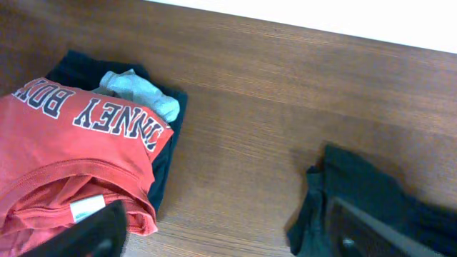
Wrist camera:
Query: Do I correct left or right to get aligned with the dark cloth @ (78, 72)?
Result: My answer: left.
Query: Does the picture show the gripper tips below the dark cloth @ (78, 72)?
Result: Yes.
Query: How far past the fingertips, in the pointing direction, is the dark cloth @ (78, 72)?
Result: Estimated 33.5 cm.
